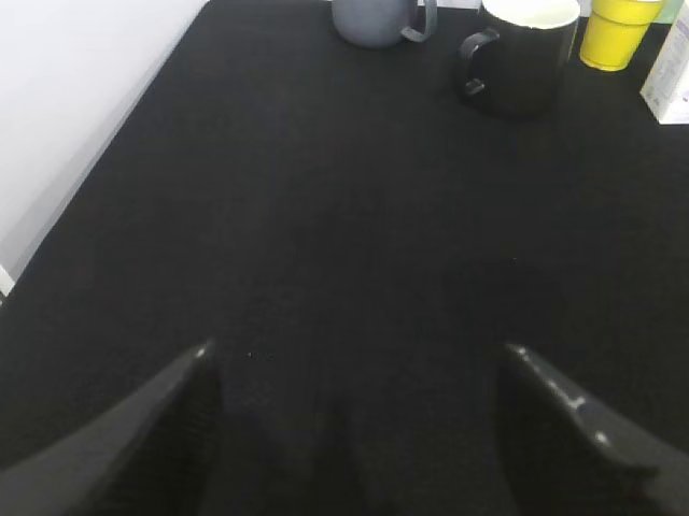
Operator: What distance separates the black cup @ column 521, row 57 from the camera, in centimeters?
Robot: 43.9 centimetres
Operator: From the camera, how far is the point at column 353, row 245, in centimeters?
Robot: 37.2 centimetres
